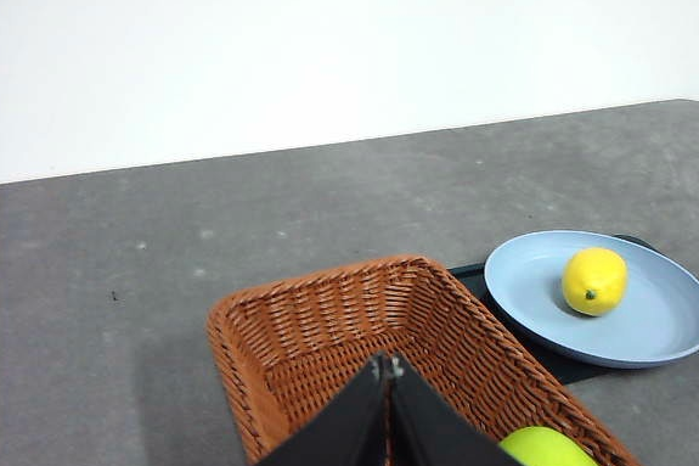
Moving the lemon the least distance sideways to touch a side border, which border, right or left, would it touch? right
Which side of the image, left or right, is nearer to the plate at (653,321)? right
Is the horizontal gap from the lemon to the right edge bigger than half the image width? no
